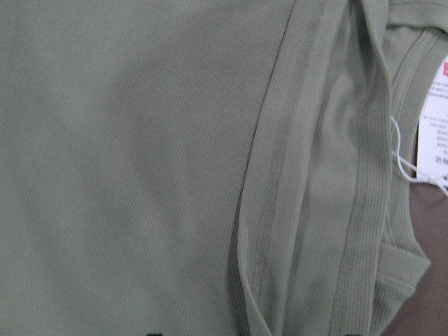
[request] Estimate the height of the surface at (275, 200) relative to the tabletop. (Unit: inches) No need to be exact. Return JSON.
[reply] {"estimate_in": 0}
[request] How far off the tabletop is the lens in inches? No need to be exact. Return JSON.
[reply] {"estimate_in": 8}
